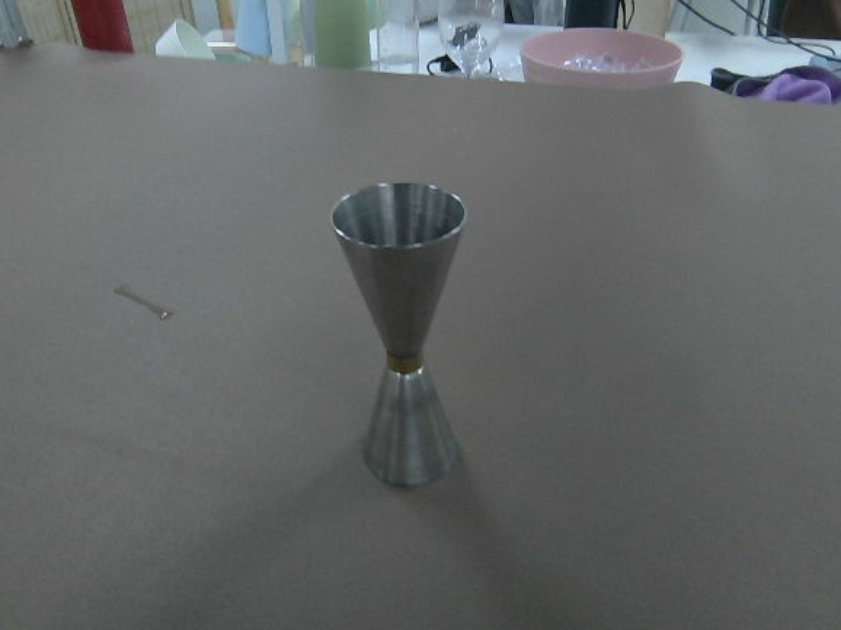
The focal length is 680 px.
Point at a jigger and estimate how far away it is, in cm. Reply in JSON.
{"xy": [397, 230], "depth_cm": 25.2}
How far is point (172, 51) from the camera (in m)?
0.901
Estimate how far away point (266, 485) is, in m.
0.283
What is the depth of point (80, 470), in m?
0.292
